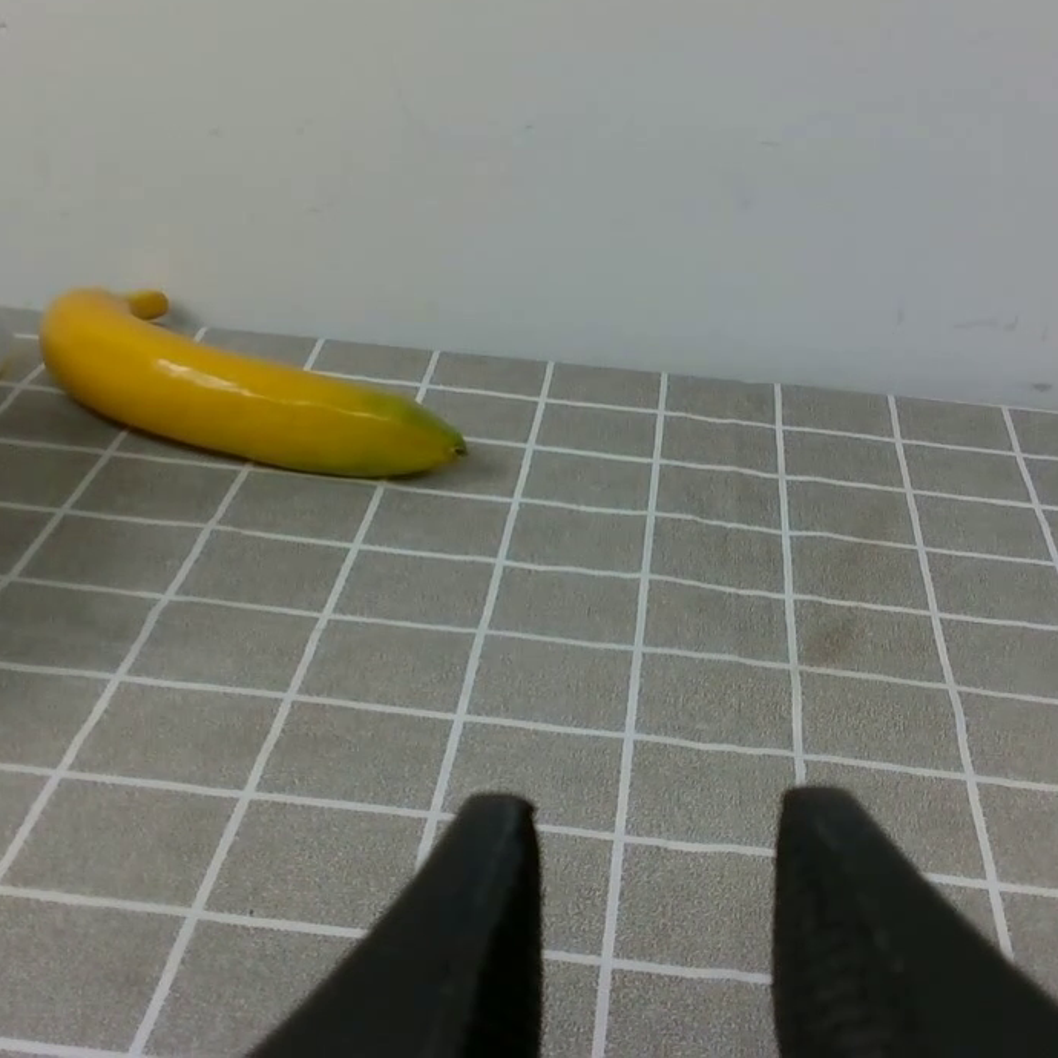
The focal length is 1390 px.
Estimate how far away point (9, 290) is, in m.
0.607
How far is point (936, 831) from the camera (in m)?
0.368
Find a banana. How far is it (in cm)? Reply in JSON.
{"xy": [235, 404], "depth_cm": 49.1}
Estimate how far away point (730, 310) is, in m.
0.589
